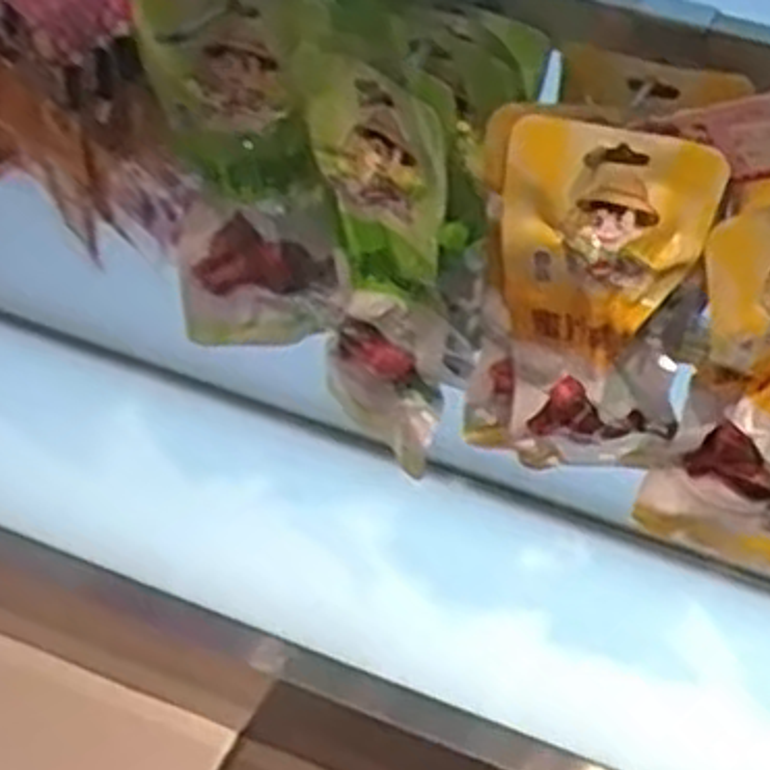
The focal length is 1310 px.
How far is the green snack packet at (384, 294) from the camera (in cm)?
58.0
